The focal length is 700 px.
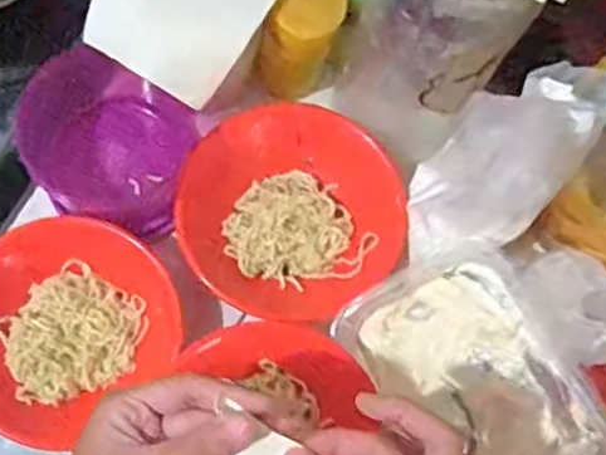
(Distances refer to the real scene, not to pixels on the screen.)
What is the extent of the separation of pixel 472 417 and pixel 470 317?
0.214 ft

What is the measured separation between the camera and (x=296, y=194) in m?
0.50

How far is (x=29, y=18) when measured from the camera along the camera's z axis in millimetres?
655

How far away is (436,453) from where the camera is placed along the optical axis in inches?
12.37

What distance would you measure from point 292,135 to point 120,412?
257 mm

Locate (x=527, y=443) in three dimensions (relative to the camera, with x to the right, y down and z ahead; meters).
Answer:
(0.140, 0.139, 0.461)

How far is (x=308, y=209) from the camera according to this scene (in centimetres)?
49.5

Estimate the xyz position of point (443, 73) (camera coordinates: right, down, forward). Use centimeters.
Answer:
(7.4, -8.2, 42.0)

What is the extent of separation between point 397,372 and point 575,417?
110 millimetres

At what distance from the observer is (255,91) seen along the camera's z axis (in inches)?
20.87

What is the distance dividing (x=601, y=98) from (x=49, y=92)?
0.34 meters

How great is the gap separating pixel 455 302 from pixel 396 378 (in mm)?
63

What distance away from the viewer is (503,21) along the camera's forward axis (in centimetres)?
39.2

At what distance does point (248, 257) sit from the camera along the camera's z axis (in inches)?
18.87

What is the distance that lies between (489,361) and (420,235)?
0.307 feet

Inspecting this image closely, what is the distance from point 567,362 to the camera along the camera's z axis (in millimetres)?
463

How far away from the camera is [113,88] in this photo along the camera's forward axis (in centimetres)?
50.6

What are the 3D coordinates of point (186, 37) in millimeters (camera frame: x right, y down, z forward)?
(-75, -117, 453)
